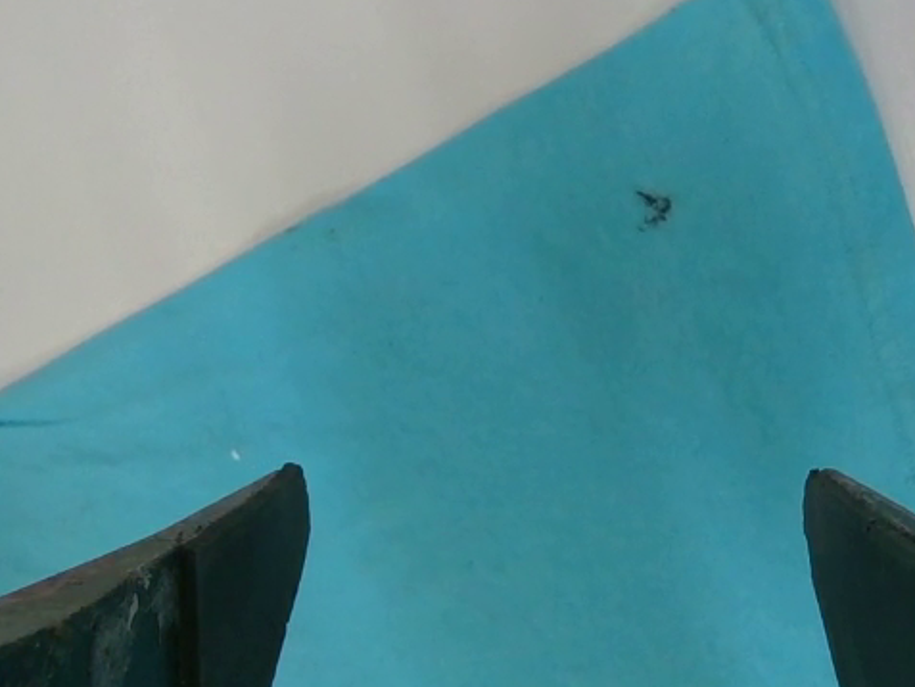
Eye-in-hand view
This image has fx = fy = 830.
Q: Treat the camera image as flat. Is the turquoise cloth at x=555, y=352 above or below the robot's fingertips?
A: Above.
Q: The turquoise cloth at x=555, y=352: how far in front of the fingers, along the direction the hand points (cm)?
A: 9.4
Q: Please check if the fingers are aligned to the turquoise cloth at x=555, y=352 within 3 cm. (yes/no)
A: No.
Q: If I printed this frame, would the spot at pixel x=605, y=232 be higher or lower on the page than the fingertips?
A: Higher.
